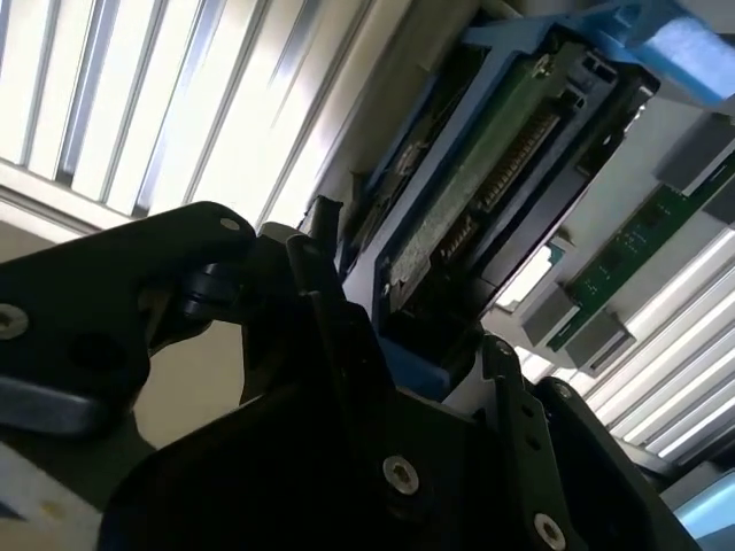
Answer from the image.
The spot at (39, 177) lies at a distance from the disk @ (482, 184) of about 24.7 cm.
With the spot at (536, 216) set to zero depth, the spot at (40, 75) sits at 12.4 cm.
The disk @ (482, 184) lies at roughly 9.3 cm from the camera.
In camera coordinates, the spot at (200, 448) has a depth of 6.1 cm.
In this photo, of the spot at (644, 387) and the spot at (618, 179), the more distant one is the spot at (644, 387).
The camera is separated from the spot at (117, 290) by 7.2 cm.
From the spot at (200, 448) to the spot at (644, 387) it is 35.0 cm.
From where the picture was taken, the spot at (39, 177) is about 23.7 cm away.
